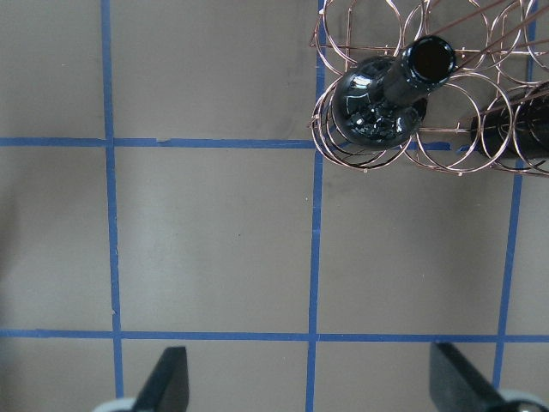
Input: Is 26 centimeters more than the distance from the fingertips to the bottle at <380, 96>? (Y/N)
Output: Y.
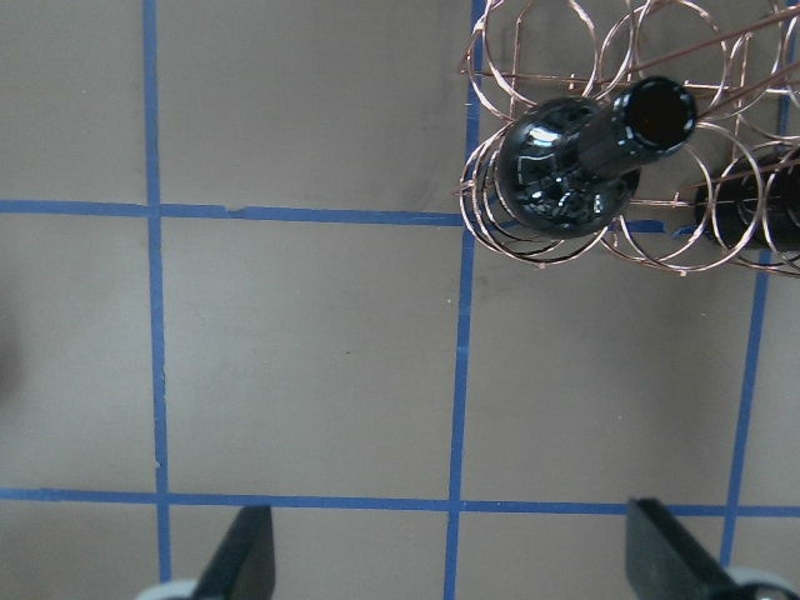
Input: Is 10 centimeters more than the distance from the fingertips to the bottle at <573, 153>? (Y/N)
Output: N.
